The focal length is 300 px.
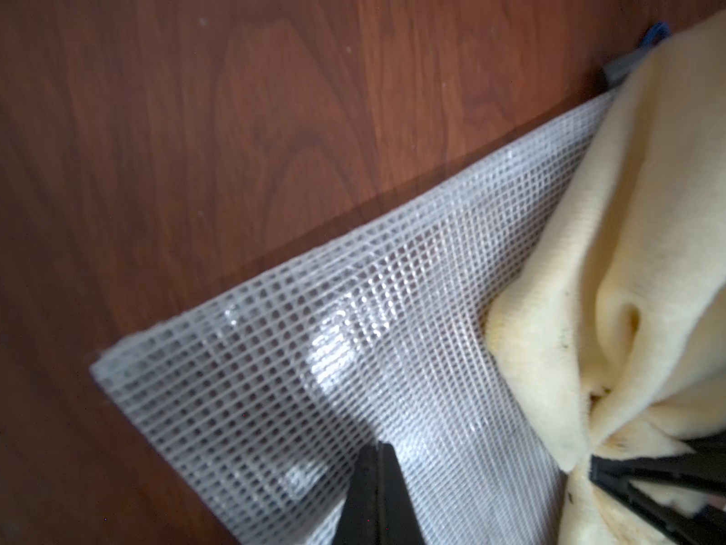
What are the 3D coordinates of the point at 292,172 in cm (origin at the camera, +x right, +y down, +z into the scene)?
(-1.7, -2.3, 7.6)

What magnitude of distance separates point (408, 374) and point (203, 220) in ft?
0.227

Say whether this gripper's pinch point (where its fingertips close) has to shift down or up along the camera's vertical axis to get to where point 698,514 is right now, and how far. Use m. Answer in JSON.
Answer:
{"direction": "down", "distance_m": 0.045}

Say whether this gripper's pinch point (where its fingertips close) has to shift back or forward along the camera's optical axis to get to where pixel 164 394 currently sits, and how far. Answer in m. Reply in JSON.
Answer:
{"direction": "back", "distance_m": 0.026}

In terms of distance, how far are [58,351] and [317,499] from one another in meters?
0.071

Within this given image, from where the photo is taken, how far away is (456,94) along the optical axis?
92mm

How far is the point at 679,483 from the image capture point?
0.120 metres

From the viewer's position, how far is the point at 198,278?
0.071 m

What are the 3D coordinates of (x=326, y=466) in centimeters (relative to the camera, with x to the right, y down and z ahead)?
(-1.0, 5.3, 8.8)

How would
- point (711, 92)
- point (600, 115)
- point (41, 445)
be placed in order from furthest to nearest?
point (600, 115)
point (711, 92)
point (41, 445)

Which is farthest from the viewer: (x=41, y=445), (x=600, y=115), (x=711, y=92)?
(x=600, y=115)

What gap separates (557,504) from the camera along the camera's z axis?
0.153m

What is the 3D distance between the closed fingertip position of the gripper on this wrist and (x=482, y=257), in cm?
6.7

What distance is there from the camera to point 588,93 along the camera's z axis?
117 mm

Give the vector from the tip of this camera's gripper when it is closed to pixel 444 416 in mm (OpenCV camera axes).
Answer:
(23, -4, 10)

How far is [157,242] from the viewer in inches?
2.63

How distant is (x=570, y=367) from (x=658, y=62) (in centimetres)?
10.7

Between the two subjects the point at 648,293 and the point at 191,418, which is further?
the point at 648,293

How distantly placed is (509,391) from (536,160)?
3.32 inches

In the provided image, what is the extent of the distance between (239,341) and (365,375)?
36 millimetres

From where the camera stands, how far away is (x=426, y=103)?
8.9 cm

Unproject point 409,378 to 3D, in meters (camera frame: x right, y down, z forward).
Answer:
(0.015, 0.031, 0.096)

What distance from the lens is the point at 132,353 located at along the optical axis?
6.6 centimetres

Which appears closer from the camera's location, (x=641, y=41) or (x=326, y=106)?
(x=326, y=106)

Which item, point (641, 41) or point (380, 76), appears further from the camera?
point (641, 41)

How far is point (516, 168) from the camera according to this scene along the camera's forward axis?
104 mm

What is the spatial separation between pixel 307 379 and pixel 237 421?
0.018m
